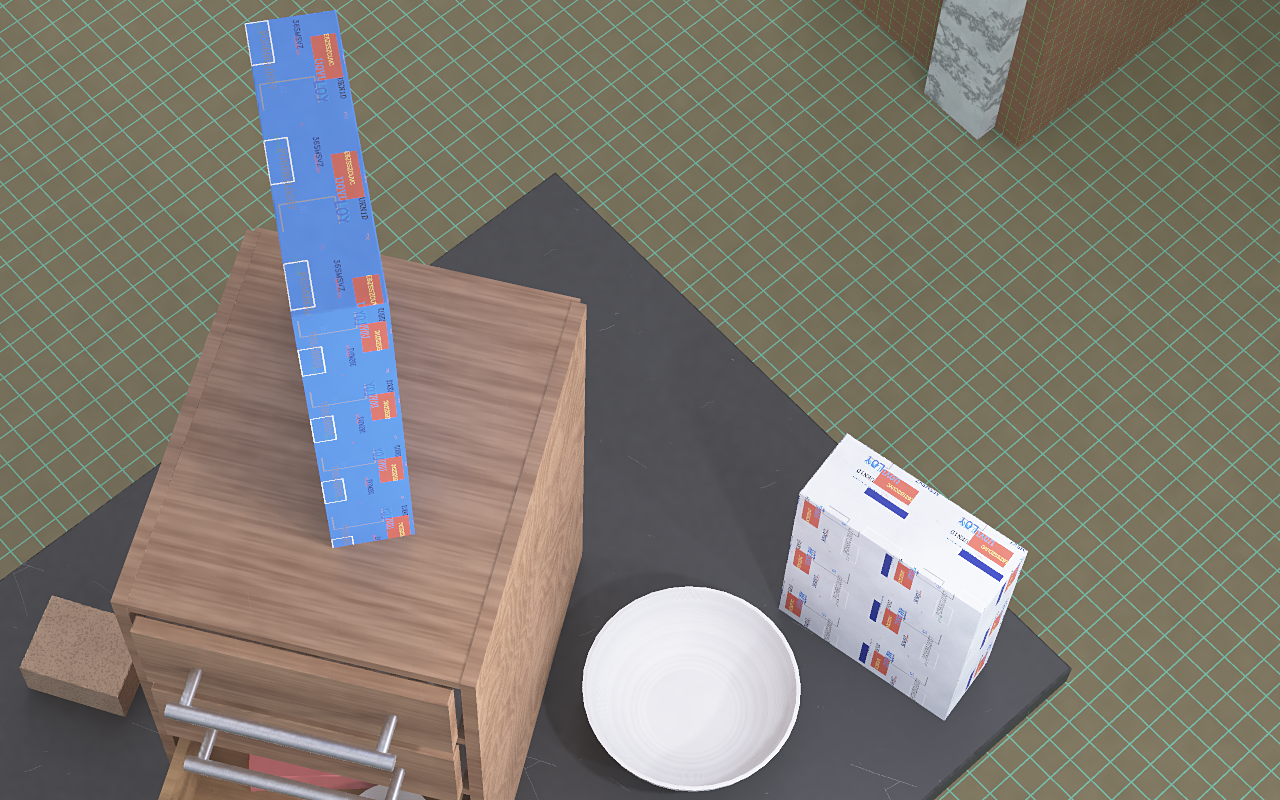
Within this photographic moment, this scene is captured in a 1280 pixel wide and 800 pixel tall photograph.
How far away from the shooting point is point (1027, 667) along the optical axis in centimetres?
209.3

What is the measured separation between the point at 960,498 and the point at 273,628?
1565mm

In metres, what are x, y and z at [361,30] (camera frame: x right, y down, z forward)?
(-0.357, -0.473, 3.398)

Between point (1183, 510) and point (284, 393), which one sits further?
point (1183, 510)

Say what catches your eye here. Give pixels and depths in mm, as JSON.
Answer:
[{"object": "box", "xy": [332, 274], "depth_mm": 1442}]

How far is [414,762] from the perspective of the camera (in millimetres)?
1759

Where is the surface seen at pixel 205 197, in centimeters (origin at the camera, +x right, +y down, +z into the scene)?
(-53.6, -25.0, 327.3)

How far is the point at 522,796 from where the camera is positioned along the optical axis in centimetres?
203.1

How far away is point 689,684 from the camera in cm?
207.4

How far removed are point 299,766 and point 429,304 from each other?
36.0 centimetres

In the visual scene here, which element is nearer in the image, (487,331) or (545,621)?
(487,331)

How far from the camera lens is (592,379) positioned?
2204 mm

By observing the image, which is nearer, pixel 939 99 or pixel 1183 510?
pixel 1183 510

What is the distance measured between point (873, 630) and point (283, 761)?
0.47m

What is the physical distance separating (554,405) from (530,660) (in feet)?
0.86

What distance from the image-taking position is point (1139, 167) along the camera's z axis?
10.926ft

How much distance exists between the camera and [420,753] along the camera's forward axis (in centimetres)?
174.1

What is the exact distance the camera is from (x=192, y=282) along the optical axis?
321.5 centimetres
